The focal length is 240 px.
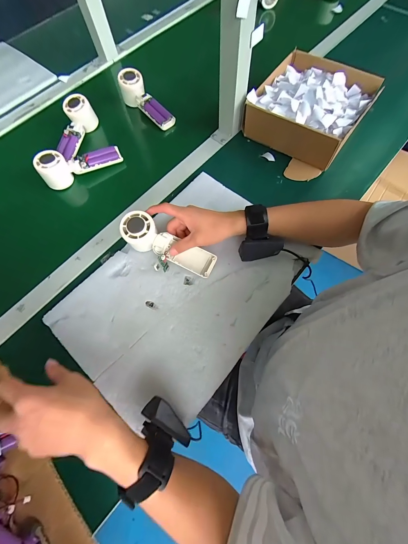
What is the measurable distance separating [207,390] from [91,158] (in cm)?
50.7

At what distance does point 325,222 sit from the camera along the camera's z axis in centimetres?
38.9

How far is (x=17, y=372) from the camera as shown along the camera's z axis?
370 mm

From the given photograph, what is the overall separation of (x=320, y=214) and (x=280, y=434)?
31.8cm

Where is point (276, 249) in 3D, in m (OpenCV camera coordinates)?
(0.123, -0.038, 0.401)

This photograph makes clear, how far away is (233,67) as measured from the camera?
0.42 meters

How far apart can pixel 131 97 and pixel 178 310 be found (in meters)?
0.52

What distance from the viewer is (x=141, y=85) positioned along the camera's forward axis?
0.55 meters

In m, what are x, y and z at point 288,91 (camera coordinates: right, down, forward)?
(0.171, -0.368, 0.483)

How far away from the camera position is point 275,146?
503 millimetres

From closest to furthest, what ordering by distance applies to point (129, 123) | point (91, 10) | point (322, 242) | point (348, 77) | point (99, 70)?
point (322, 242)
point (348, 77)
point (91, 10)
point (99, 70)
point (129, 123)

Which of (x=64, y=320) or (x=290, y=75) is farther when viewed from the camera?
(x=290, y=75)

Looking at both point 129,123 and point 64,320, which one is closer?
point 64,320

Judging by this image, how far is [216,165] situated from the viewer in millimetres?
498

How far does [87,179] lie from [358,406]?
0.60m

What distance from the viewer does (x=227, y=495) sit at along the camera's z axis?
291 mm

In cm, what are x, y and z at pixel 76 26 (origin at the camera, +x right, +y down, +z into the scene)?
(-39.1, -75.4, 72.8)

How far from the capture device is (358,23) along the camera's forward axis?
70.4cm

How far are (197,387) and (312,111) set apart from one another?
0.54 meters

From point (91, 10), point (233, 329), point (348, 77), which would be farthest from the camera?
point (91, 10)

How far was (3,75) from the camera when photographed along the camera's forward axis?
64.2 centimetres

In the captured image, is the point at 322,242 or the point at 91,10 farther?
the point at 91,10

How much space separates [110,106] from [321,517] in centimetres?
93.9
